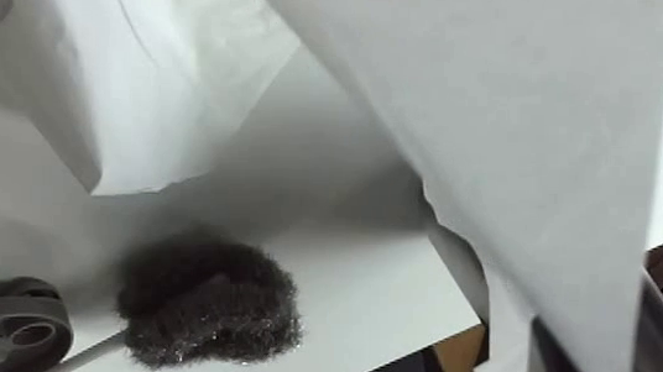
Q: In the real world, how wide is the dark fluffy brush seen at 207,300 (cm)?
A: 9.4 centimeters
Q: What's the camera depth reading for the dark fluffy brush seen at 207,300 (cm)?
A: 47.4 centimeters
